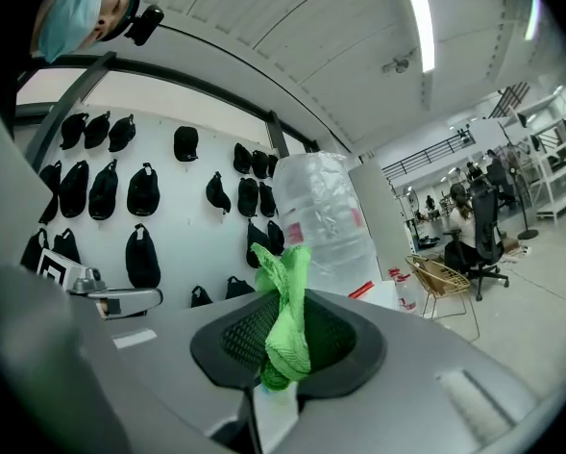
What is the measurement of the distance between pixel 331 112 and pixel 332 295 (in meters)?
2.729

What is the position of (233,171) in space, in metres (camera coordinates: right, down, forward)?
(-0.346, -0.377, 0.936)

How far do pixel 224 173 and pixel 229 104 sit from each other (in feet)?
2.926

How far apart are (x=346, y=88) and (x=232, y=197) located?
221.5 cm

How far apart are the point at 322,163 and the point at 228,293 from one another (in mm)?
696

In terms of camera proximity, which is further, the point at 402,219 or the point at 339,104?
the point at 339,104

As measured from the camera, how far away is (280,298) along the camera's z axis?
0.328 feet

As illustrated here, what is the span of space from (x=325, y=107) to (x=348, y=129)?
870 mm

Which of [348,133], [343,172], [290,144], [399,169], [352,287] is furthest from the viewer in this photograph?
[399,169]

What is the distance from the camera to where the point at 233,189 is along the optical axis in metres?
0.910

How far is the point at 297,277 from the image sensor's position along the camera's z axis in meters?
0.100

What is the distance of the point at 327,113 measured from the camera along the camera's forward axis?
6.345ft

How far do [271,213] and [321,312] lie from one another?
0.979 m

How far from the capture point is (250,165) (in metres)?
1.009

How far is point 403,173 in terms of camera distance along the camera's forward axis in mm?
4888

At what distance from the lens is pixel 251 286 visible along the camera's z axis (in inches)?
31.74

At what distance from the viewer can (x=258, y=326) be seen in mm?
81

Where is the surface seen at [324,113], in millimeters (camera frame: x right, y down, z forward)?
(637, -1794, 1865)

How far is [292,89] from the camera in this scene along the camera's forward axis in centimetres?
131.8

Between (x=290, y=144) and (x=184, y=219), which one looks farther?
(x=290, y=144)

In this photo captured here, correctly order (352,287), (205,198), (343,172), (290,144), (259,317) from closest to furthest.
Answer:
(259,317) < (352,287) < (343,172) < (205,198) < (290,144)

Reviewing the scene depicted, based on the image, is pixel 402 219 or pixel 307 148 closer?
pixel 402 219

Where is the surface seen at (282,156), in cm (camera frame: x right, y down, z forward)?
(-1.3, -67.9, 130.8)
